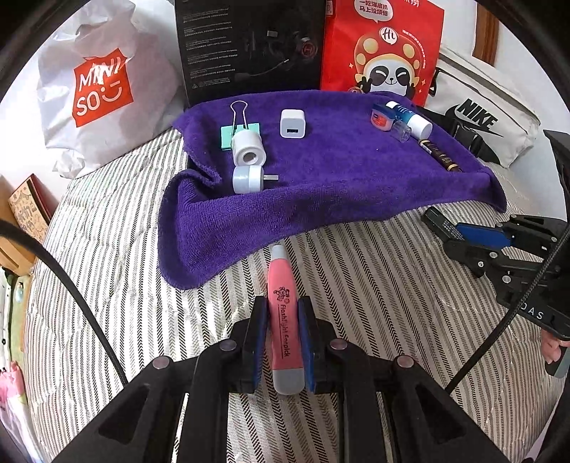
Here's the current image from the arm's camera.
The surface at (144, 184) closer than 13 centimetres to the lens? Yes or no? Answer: no
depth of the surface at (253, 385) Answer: about 6.6 centimetres
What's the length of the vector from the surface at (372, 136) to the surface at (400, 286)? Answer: about 20.1 centimetres
